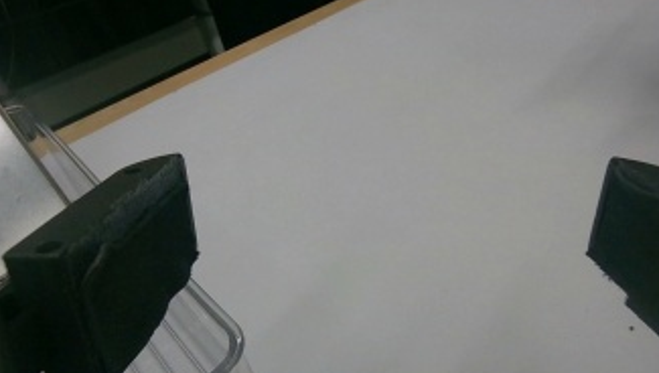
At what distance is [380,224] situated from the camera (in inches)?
9.57

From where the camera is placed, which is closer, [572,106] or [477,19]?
[572,106]

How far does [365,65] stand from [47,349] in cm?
38.8

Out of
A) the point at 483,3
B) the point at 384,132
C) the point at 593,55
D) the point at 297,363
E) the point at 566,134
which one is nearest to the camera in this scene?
the point at 297,363

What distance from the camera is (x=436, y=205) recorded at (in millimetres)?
246

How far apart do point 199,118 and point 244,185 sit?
0.125m

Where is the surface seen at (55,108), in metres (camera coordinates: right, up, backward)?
(-0.945, 0.270, -1.590)

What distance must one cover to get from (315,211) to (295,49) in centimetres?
28.5

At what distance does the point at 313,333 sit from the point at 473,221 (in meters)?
0.103

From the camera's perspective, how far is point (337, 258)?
0.751ft

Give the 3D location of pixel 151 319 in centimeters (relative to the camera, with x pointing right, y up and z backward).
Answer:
(-3.2, -2.4, -8.0)

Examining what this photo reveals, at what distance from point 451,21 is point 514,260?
0.348m

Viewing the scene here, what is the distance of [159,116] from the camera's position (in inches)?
16.17

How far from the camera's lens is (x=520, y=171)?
25.7 cm

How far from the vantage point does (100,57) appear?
163.6cm

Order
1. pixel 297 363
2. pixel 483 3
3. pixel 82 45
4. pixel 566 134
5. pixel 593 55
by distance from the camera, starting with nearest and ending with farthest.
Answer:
pixel 297 363 → pixel 566 134 → pixel 593 55 → pixel 483 3 → pixel 82 45

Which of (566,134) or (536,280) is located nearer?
(536,280)

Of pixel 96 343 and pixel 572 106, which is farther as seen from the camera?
pixel 572 106

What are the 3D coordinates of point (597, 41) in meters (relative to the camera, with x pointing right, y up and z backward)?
(0.236, 0.128, -0.372)

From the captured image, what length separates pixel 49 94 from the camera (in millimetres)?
1561

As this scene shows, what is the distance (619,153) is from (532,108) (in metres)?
0.072

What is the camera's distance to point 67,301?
64mm

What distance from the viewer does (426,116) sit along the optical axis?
12.83 inches
